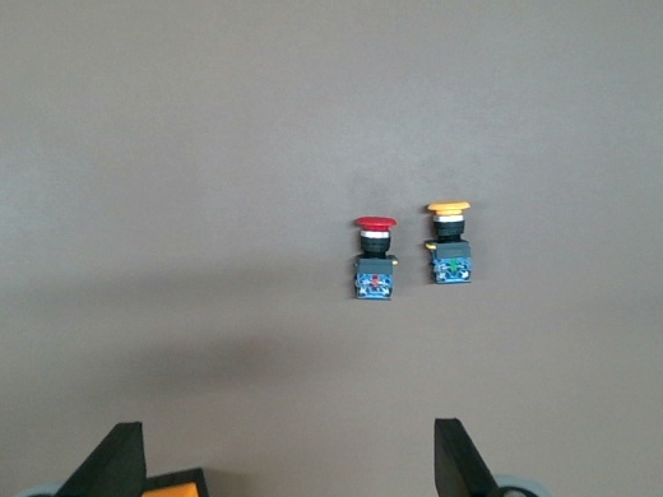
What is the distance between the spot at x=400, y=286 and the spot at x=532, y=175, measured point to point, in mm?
168
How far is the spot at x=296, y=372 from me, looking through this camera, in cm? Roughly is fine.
50
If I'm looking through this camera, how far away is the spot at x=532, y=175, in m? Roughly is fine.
0.49
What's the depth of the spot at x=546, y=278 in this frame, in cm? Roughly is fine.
50
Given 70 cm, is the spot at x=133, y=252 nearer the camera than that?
yes
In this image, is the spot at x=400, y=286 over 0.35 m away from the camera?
yes
